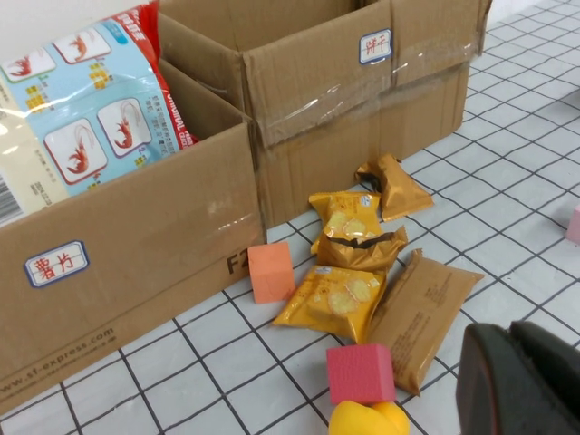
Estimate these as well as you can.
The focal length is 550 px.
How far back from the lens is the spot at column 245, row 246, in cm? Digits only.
47.9

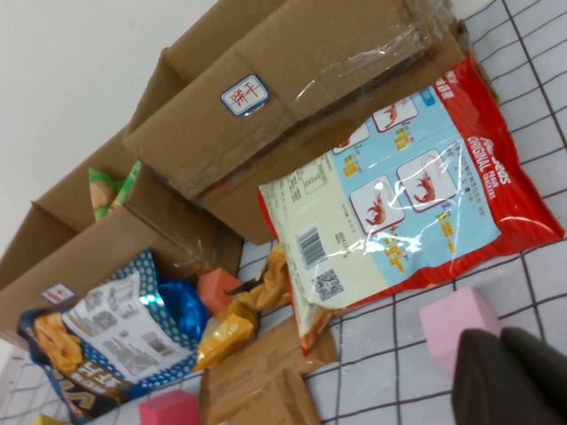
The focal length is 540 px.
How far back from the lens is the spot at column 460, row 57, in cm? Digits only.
41.9

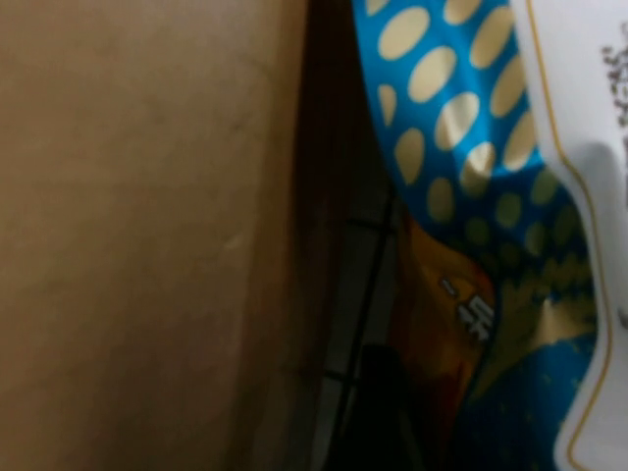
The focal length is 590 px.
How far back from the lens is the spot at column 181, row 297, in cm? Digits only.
8.4

